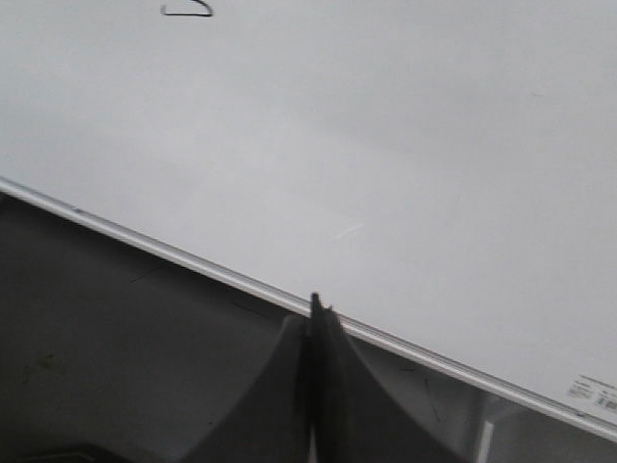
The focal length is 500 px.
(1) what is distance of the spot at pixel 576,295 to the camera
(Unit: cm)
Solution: Depth: 40.6 cm.
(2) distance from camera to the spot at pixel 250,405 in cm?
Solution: I'd estimate 7.8 cm.
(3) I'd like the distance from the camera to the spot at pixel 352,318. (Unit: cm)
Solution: It's 48.3 cm away.
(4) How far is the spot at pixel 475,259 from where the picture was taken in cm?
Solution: The depth is 41.8 cm.
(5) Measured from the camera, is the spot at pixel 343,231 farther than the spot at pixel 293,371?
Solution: yes
